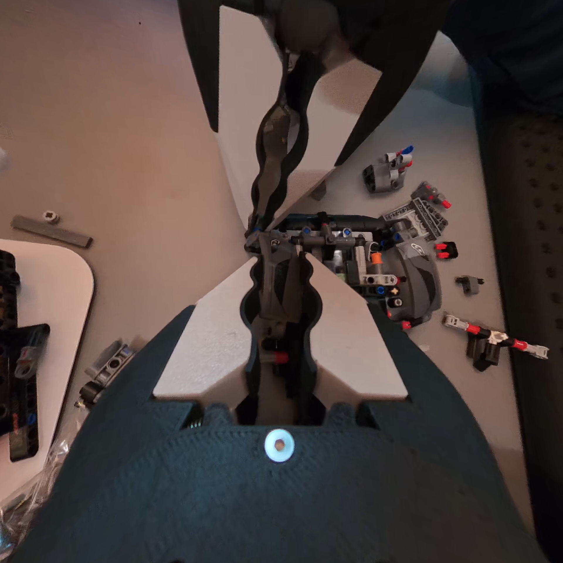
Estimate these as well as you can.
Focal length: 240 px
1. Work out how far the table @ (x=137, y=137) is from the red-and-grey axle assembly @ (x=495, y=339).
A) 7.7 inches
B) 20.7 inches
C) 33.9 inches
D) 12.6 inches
D
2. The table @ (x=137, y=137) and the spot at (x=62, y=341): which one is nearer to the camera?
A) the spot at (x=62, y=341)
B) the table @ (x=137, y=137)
A
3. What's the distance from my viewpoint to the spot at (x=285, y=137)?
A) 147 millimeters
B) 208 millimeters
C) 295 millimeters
B
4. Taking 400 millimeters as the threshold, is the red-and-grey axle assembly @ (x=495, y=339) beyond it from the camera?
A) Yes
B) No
B
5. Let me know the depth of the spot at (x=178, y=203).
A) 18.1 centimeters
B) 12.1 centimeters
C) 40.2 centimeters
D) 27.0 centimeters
A
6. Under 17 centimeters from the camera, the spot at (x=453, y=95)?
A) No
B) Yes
A
